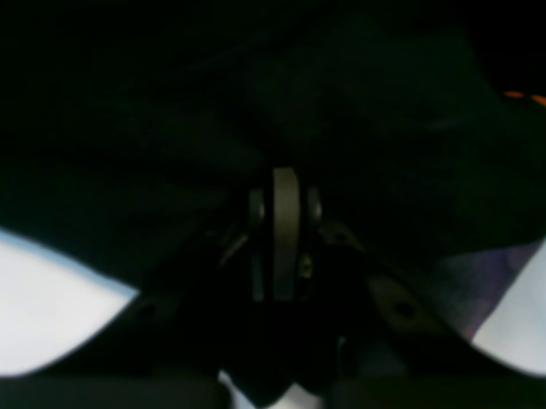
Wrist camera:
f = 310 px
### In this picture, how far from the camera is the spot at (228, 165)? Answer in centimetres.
Around 11.3 cm.

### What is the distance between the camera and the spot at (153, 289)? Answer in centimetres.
The camera is 6.6 cm from the spot at (153, 289).

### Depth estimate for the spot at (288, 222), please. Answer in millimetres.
Estimated at 92 mm.

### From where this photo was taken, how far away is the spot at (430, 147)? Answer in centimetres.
Estimated at 13.5 cm.

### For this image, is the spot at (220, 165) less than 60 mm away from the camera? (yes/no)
No

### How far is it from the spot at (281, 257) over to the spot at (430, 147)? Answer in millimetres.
That's roughly 89 mm.

